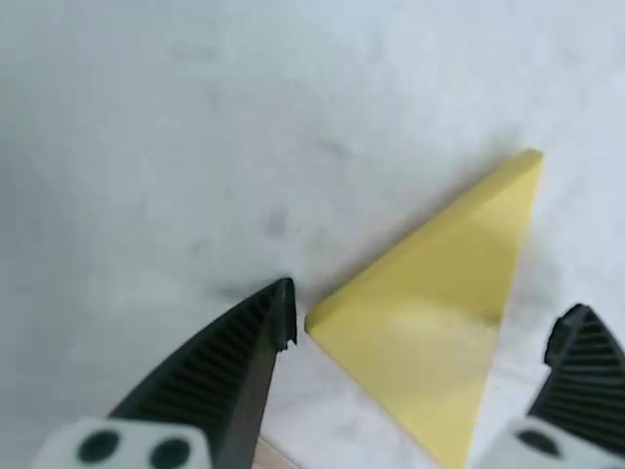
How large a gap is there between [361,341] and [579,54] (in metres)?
0.10

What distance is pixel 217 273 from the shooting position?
5.19 inches

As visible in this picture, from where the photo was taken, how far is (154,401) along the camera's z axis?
84 millimetres

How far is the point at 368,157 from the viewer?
11.9 centimetres

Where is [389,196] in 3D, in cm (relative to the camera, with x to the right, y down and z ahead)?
(1.8, -1.1, 12.3)

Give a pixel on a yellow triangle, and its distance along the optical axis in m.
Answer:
(439, 322), 0.133 m

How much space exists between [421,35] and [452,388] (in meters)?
0.11

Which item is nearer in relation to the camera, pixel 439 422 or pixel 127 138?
pixel 127 138

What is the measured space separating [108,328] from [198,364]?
0.06 m

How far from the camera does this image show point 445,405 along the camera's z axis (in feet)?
0.48

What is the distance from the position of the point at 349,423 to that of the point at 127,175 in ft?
0.35

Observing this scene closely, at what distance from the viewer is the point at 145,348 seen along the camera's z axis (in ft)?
0.47

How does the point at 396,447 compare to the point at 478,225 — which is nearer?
the point at 478,225

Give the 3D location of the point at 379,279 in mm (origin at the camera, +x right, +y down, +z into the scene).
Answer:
(16, 13, 126)

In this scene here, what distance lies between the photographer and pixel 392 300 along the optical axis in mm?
129

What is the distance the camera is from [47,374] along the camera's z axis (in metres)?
0.15

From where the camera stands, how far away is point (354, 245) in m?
0.13
